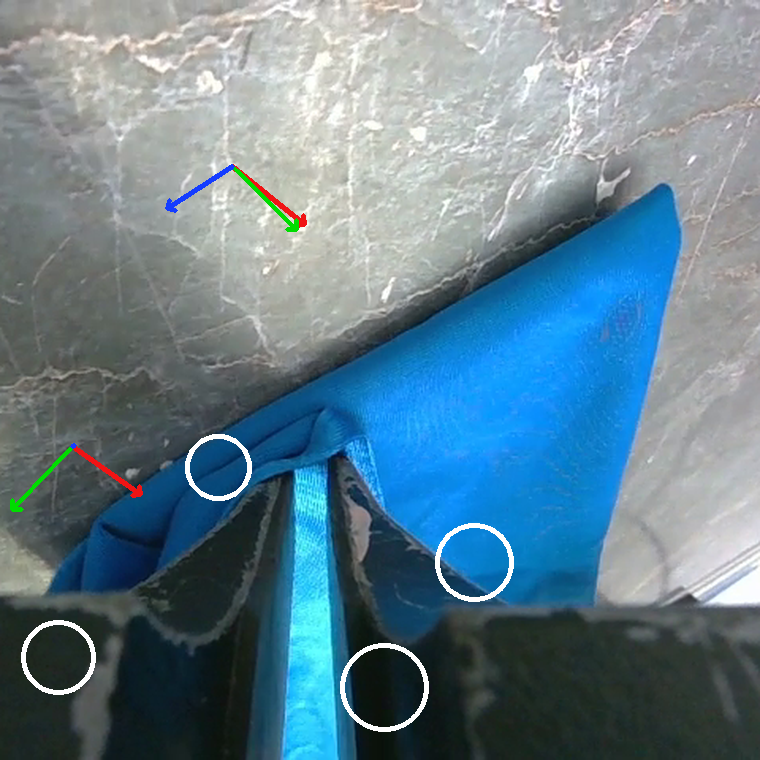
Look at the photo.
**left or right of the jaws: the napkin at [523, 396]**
right

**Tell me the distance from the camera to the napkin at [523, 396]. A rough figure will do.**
7 in

